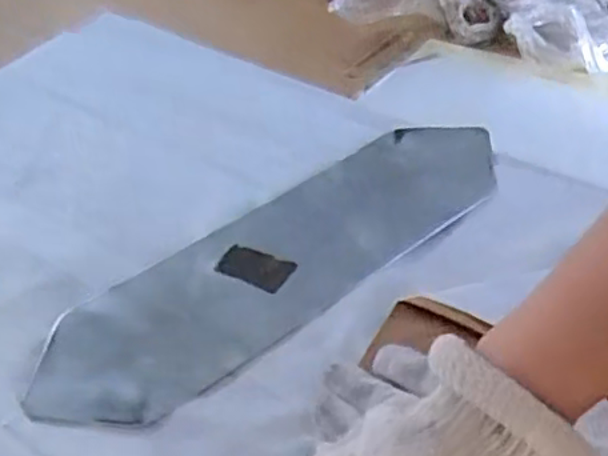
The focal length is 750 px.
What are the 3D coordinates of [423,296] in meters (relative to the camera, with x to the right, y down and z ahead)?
(0.067, 0.038, 0.416)

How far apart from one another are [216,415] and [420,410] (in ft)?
0.457

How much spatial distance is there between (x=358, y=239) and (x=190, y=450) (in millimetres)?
164

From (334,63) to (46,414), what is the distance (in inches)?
19.10

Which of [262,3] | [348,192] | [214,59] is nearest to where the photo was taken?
[348,192]

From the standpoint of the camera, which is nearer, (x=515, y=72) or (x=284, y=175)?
(x=284, y=175)

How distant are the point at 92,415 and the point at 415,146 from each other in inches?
10.65

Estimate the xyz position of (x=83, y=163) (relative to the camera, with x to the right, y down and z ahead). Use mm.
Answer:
(-155, -46, 532)

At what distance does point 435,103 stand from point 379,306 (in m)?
0.205

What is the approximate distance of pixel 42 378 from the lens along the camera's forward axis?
40.2 centimetres

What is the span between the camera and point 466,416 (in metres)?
0.257

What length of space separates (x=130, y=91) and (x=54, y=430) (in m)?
0.290

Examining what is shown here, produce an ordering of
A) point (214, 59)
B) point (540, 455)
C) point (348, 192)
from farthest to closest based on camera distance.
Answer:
point (214, 59), point (348, 192), point (540, 455)

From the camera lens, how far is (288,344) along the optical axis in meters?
0.405

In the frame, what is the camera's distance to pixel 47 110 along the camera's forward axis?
579 millimetres

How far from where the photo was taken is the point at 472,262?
42.8cm

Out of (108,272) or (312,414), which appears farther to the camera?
(108,272)

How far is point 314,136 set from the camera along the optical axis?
1.715ft

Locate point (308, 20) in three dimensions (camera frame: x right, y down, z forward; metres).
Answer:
(0.005, -0.212, 0.764)

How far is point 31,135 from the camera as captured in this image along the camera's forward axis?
55.7 cm

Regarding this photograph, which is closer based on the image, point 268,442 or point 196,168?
point 268,442

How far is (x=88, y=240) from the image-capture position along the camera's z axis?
1.564ft

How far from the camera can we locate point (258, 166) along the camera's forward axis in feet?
1.668
